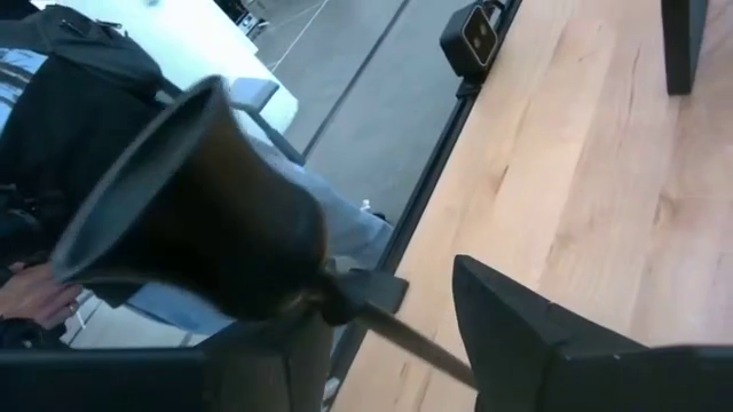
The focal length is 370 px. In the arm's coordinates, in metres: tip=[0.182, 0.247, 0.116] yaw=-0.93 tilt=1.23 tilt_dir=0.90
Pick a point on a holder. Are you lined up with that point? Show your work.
Holder: at (196, 212)
Where the gripper would land if lowered straight down: (537, 392)
Gap right in the image ≈ 0.008 m (measured parallel to the ground, though from here the point appears left of the landing spot)
Gap up in the image ≈ -0.031 m (measured parallel to the ground, though from here the point appears above the landing spot)
Image right, in the arm's axes = (cos(yaw), sin(yaw)) = (cos(-0.93), sin(-0.93)) = (0.598, -0.802)
Image up, in the arm's axes = (-sin(yaw), cos(yaw)) = (0.802, 0.598)
Move = gap right × image right + gap up × image up = 0.008 × (0.598, -0.802) + (-0.031) × (0.802, 0.598) = (-0.020, -0.025) m
Goal = tip + move = (0.182, 0.247) + (-0.020, -0.025) = (0.162, 0.222) m
Distance to move = √((-0.020)² + (-0.025)²) = 0.032 m
Lined up (within 0.02 m)? 0.032 ≥ 0.02, so no
